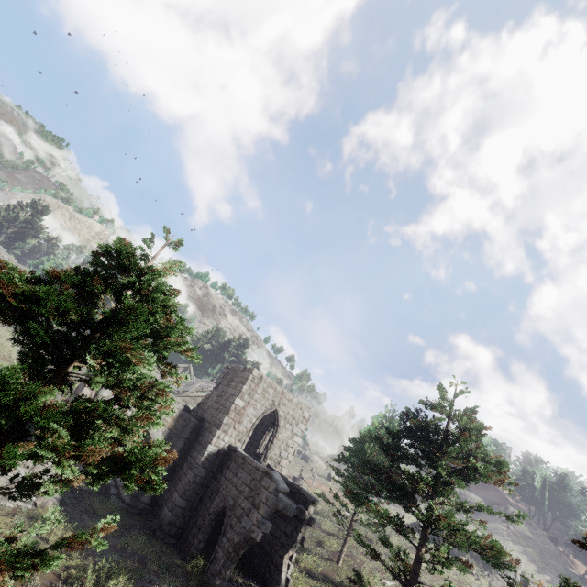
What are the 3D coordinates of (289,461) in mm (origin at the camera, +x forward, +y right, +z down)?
(19953, -281, 11442)

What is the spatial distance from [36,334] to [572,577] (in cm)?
7385

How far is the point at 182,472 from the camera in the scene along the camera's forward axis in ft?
57.0

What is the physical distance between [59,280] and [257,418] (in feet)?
51.0

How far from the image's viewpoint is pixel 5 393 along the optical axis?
3.82m

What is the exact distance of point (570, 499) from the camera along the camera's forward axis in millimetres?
54219

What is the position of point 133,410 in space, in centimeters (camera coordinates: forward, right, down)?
(1731, -944, 690)

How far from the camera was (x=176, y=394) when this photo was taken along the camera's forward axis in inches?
1056

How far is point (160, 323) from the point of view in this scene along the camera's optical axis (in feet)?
22.3

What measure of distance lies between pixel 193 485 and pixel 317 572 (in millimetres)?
8882

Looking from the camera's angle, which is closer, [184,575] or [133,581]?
[133,581]

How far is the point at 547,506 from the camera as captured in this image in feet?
183

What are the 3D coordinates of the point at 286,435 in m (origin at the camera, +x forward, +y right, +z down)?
(20.12, -0.47, 9.72)

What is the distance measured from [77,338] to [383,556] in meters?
28.2

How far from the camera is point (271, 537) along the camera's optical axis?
15344 millimetres

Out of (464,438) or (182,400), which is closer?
(464,438)

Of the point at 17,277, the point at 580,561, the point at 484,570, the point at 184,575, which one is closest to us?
the point at 17,277

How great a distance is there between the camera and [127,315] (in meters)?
5.65

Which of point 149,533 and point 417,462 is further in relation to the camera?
point 149,533

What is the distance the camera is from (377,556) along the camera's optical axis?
37.3 ft

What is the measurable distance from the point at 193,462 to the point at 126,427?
48.0ft

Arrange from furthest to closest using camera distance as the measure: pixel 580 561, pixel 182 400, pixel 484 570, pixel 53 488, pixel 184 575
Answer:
pixel 580 561
pixel 484 570
pixel 182 400
pixel 184 575
pixel 53 488

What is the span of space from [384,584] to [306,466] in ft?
145
